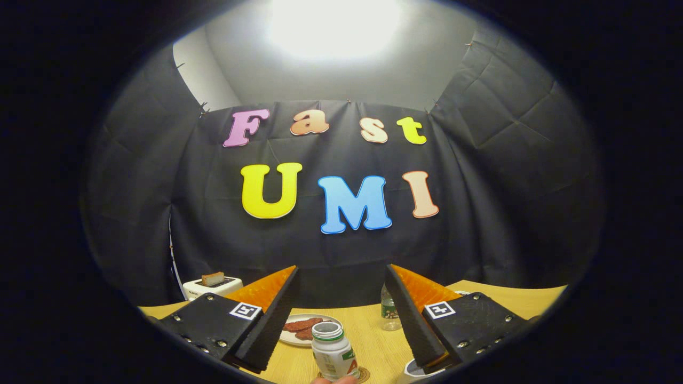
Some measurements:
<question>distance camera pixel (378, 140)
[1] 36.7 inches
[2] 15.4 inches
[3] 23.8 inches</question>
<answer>1</answer>
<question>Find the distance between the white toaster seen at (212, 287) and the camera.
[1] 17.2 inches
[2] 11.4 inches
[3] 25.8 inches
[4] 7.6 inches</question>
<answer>2</answer>
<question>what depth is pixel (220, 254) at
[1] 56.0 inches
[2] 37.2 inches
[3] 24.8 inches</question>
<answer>3</answer>
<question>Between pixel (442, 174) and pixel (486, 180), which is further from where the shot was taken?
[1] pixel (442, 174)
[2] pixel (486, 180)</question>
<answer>1</answer>
